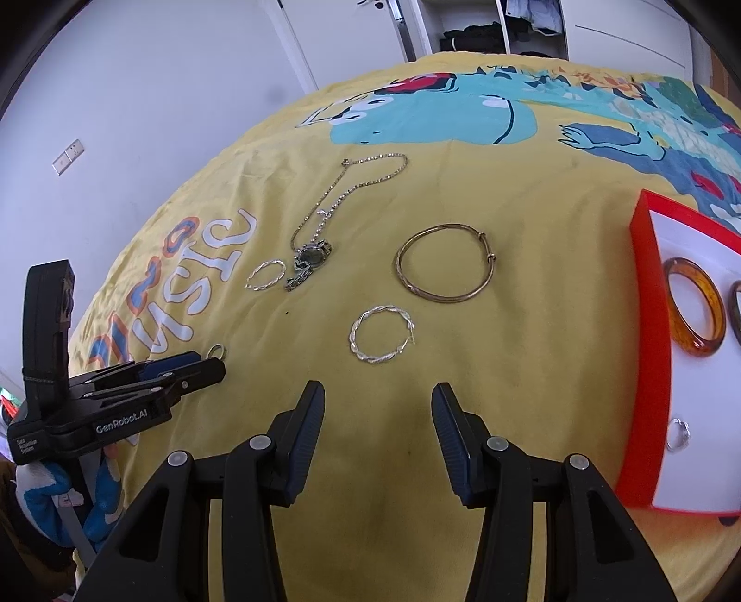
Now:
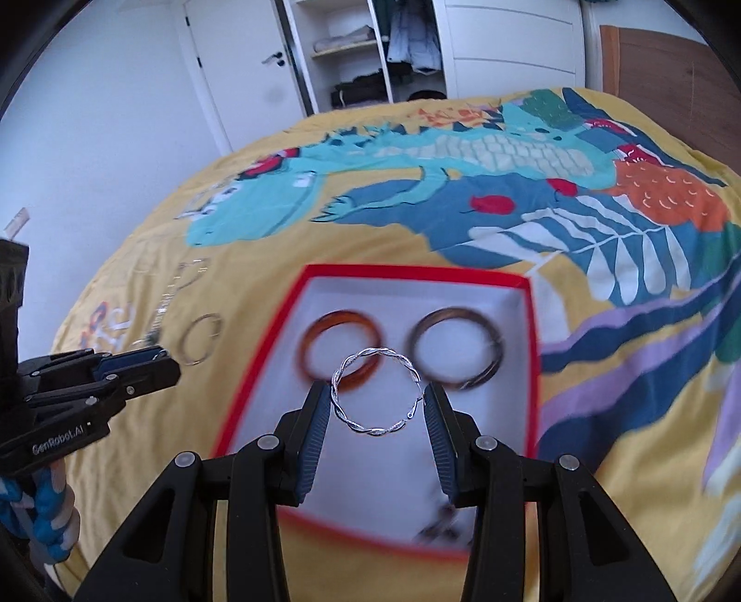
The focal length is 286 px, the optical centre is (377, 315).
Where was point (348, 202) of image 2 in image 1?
[583, 135]
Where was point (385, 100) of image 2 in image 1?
[501, 53]
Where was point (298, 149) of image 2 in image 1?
[453, 75]
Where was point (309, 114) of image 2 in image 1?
[412, 55]
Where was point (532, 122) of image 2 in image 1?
[675, 108]
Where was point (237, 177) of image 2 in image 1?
[377, 93]
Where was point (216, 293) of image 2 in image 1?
[453, 196]
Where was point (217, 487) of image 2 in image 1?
on the gripper
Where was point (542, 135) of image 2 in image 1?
[689, 125]
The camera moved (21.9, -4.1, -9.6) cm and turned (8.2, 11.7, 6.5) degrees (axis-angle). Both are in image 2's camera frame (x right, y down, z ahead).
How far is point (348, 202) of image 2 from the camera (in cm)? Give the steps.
Match in image 1: (583, 135)
Lens distortion: too large to triangulate
Depth by eye ≈ 40.0 cm
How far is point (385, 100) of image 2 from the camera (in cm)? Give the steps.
Match in image 1: (501, 53)
Lens distortion: too large to triangulate
Depth by eye ≈ 118.7 cm
